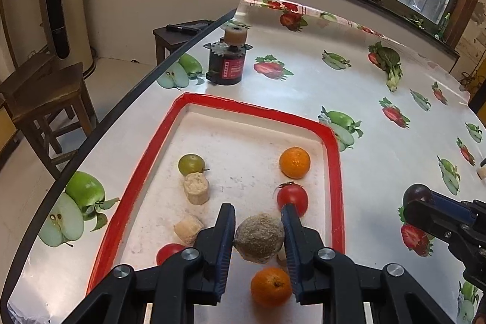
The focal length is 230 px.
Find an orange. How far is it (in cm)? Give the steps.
Position in the image: (294, 161)
Edges: (284, 151), (306, 173)
Span in the image = √((306 − 284)² + (173 − 151)²) = 31 px
True span ≈ 3.5 cm
Distance from the camera = focal length × true span ÷ span in the image = 230 × 3.5 ÷ 31 = 26.0 cm
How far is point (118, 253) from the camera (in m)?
0.166
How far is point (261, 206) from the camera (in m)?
0.234
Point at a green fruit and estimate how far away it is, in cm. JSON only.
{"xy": [190, 163], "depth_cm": 22.5}
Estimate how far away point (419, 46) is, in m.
1.066
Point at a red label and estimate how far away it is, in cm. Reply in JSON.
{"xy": [232, 67], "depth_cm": 33.7}
